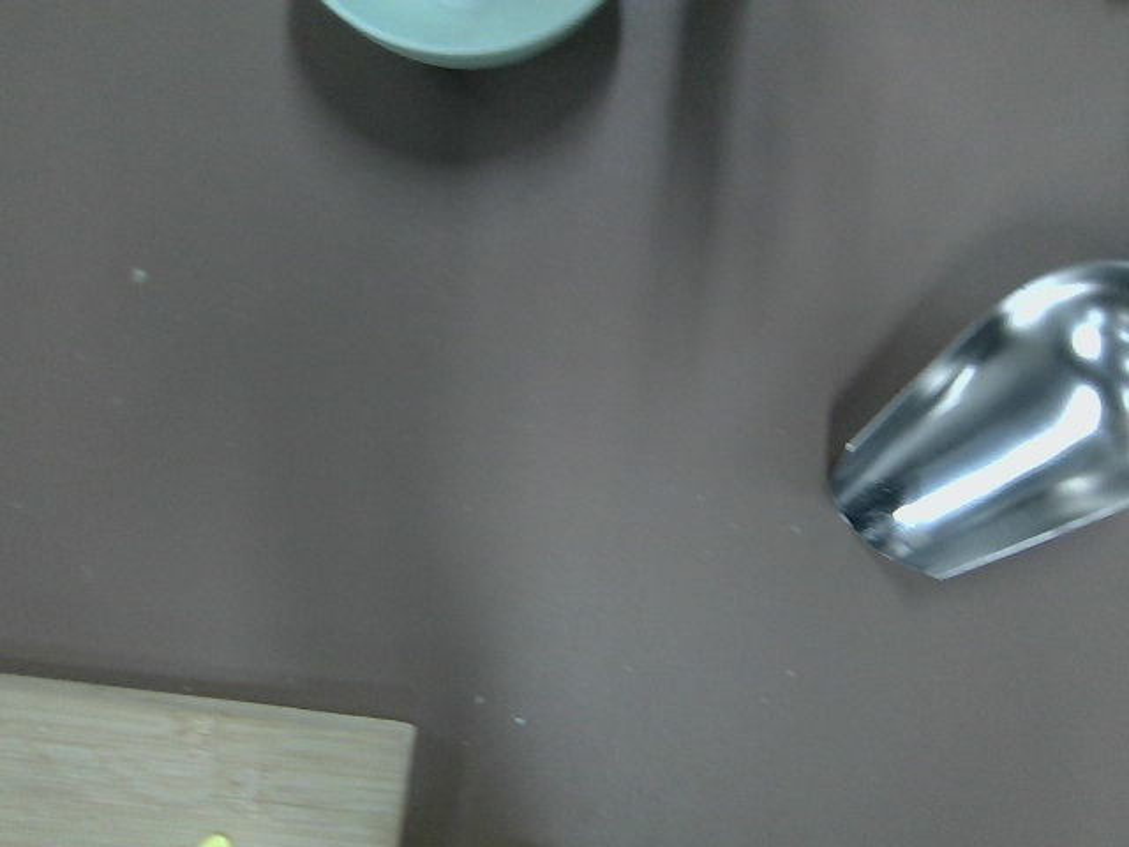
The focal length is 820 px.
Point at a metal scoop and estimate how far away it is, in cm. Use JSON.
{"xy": [997, 454], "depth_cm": 32.6}
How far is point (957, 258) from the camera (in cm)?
34.4
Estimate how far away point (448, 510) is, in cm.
34.4
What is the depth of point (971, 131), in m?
0.34
